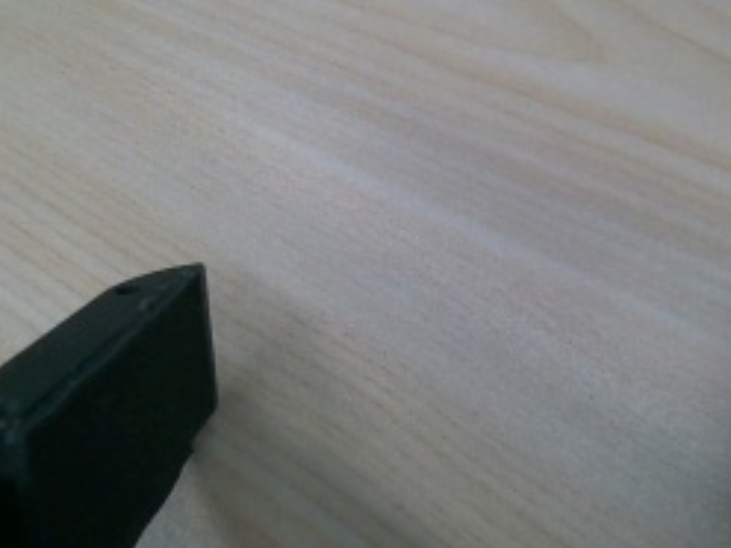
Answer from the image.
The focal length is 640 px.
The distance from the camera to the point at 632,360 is 3.8 inches.
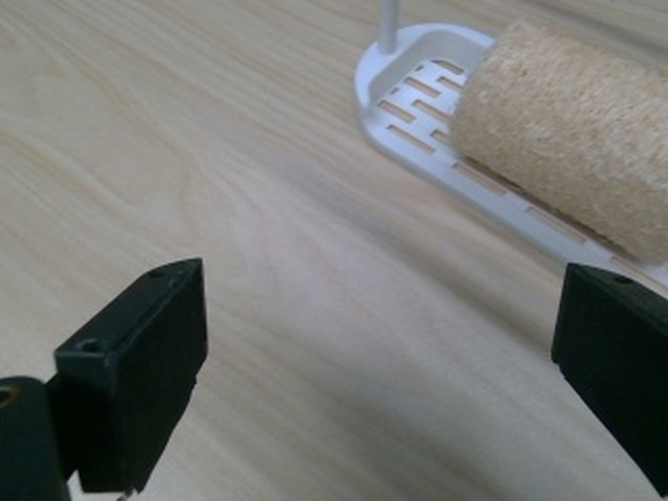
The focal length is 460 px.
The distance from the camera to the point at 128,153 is 7.4 inches.
